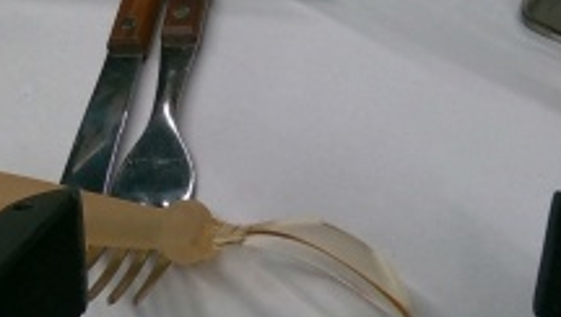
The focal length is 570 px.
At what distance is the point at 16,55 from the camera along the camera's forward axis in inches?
7.95

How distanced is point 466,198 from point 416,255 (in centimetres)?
2.3

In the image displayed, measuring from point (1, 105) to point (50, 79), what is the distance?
0.060 feet

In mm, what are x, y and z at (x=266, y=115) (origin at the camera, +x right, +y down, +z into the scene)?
(-5, -13, 175)

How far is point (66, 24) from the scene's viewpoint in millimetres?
212

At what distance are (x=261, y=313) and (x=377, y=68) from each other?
92mm

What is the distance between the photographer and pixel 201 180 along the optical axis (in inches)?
6.29

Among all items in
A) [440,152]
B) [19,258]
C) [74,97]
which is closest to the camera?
[19,258]

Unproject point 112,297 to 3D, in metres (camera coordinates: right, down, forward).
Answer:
(-0.041, 0.034, 0.136)

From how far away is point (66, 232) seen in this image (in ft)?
0.269

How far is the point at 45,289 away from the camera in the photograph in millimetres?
75

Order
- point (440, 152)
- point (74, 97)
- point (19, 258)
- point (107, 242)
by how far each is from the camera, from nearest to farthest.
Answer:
point (19, 258) → point (107, 242) → point (440, 152) → point (74, 97)

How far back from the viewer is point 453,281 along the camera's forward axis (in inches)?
5.37

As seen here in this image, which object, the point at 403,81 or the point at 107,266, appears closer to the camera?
the point at 107,266

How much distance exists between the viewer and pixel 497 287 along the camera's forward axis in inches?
5.31

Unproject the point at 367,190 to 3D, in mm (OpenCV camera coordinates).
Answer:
(23, 9, 155)

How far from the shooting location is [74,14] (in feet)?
0.709

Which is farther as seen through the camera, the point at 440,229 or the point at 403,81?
the point at 403,81

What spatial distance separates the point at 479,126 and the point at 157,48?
4.26 inches

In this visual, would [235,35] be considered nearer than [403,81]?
No

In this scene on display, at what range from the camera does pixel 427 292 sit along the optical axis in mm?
135
